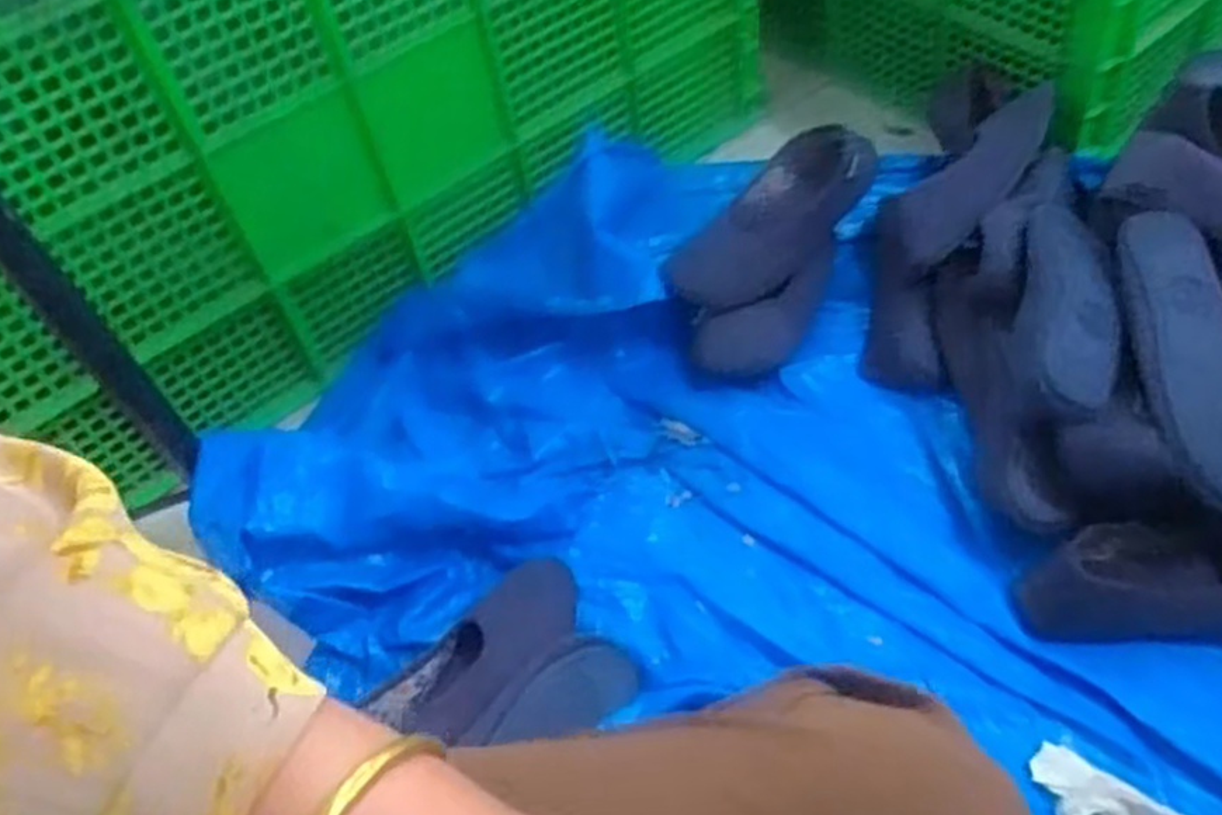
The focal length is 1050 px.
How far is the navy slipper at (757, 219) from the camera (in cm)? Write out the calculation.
Edges: (690, 306), (866, 137)
Actual size across the view ≈ 24.6 cm
Size in the image = √((866 − 690)² + (306 − 137)²) = 244 px
Depth = focal length × actual size / size in the image = 1050 × 24.6 / 244 = 105.9 cm
